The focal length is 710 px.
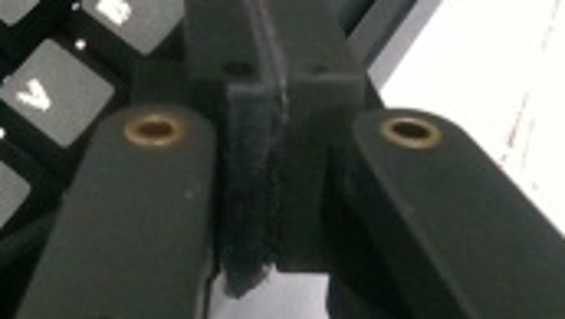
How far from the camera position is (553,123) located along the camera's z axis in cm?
13.5

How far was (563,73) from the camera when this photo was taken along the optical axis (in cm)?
13.8

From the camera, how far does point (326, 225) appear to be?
88 mm

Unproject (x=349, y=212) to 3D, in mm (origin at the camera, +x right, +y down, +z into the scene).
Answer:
(7, 6, 80)

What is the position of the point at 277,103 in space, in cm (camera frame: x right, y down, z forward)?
(-0.1, -0.6, 8.2)

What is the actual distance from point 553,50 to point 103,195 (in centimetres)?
10.1

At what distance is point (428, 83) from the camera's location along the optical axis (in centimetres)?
13.4

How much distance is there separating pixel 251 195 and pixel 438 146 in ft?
0.074

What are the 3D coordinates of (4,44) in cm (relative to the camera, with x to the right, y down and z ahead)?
(-4.4, -1.8, 10.6)

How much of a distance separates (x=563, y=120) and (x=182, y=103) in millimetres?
79

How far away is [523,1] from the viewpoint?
0.465 ft

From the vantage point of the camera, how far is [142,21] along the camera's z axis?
0.356 feet

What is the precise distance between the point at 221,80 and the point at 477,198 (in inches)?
1.18

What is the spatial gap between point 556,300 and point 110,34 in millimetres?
74

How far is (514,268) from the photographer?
6.3cm

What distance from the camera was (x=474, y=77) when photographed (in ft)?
0.444

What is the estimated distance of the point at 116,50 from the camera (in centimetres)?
10.8
